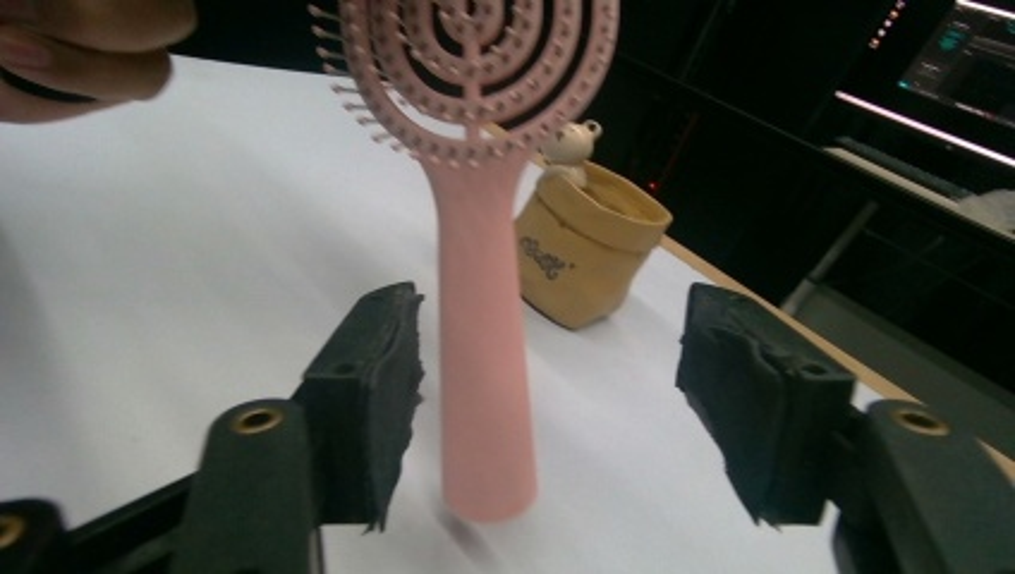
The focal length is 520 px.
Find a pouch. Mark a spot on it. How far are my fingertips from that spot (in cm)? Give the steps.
Where the fingertips would meet: at (547, 317), depth: about 11.2 cm
Pouch: at (587, 242), depth: about 27.7 cm
Forward = object depth - fingertip depth = 27.7 - 11.2 = 16.5 cm
Right of the fingertips: about 3.4 cm
Down from the fingertips: about -3.0 cm
Distance = sqrt(forward^2 + right^2 + down^2) = sqrt(16.5^2 + 3.4^2 + (-3.0)^2) = 17.1 cm
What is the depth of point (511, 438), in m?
0.157
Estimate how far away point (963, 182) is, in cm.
129.0
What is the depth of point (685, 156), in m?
1.837
